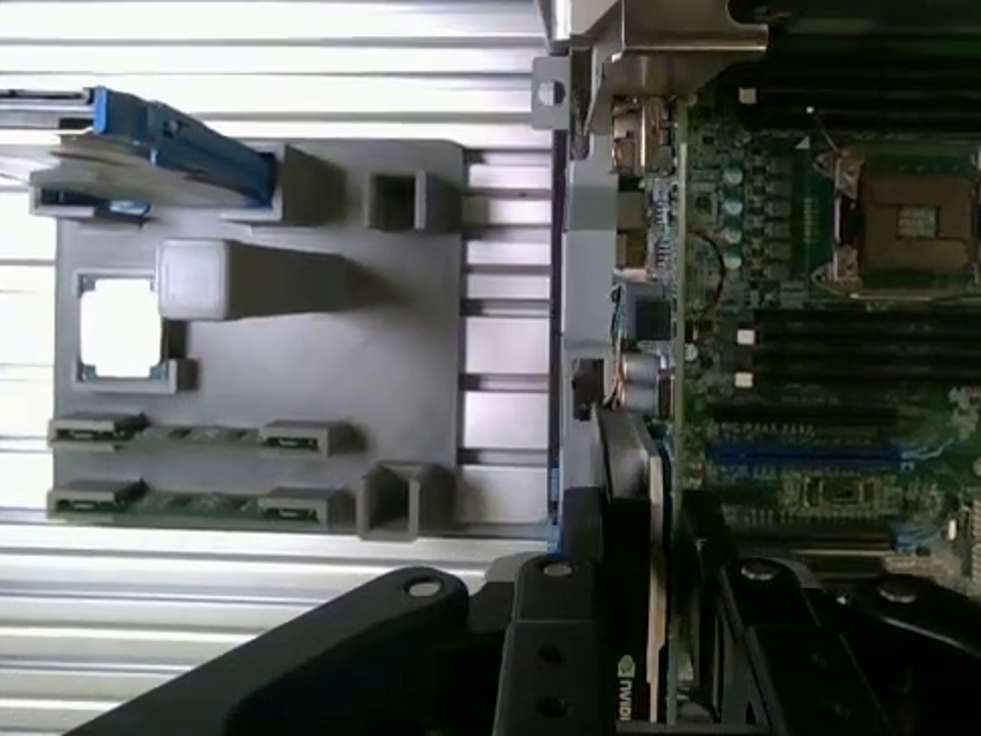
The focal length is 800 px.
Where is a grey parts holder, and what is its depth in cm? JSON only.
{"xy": [258, 359], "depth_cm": 42.3}
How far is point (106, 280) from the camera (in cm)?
41.4
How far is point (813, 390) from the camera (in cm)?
39.5
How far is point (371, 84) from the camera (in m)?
0.427
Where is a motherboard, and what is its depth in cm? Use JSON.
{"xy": [929, 248], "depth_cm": 39.0}
